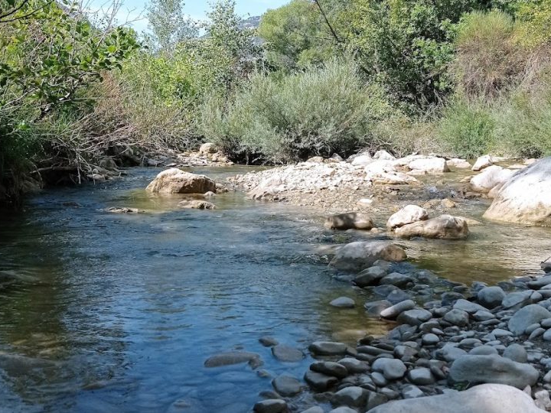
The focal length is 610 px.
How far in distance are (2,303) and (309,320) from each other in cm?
215

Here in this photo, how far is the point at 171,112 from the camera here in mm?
17445

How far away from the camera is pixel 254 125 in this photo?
1602cm

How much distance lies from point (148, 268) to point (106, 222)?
105 inches

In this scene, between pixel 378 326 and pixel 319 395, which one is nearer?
pixel 319 395

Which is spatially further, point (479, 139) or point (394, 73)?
point (394, 73)

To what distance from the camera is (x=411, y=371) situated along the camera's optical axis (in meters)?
3.03

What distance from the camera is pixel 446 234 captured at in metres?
6.63

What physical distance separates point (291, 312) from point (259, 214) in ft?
14.5

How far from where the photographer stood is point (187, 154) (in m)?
18.4

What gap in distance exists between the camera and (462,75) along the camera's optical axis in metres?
20.0

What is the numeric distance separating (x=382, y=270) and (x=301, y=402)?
230 cm

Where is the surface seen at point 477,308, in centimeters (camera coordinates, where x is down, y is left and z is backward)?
(67, -131, -394)

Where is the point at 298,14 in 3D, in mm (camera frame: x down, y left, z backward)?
(-12236, -1437, -38610)

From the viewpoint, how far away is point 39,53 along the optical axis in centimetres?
764

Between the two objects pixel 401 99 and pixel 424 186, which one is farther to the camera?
pixel 401 99

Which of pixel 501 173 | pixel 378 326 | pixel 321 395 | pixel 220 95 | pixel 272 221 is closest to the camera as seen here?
pixel 321 395

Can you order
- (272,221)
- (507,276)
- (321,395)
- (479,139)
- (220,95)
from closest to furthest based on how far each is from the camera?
(321,395) < (507,276) < (272,221) < (479,139) < (220,95)

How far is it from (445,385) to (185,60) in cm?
2348

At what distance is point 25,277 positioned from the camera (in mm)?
5042

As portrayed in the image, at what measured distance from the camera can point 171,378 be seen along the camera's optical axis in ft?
10.0

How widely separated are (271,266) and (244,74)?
2268cm

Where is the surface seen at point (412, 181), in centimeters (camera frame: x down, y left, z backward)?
(-47, -257, -1134)
